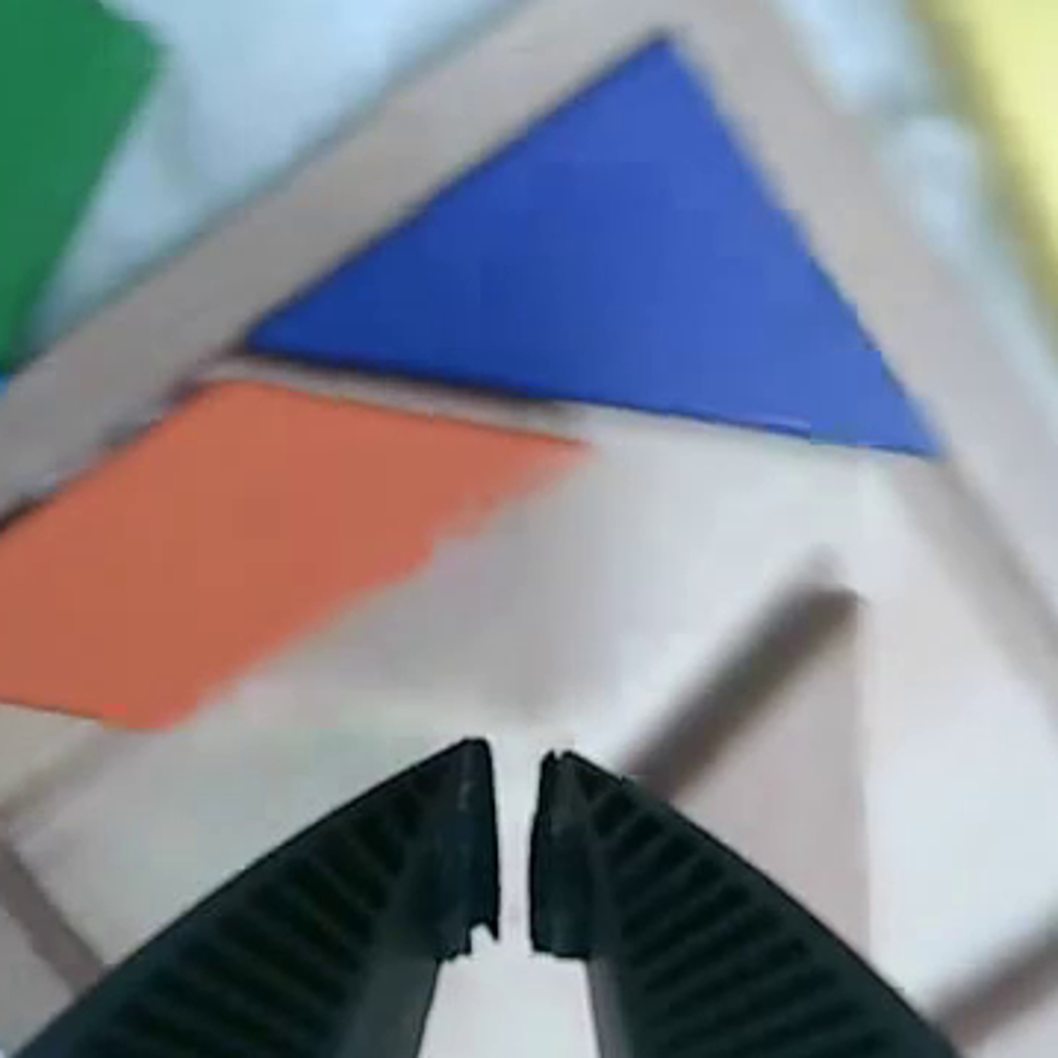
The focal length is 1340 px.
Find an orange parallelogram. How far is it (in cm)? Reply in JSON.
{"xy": [190, 543], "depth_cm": 12.8}
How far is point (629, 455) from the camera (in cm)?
13.6
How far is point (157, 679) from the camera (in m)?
0.131
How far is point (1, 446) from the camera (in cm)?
12.8
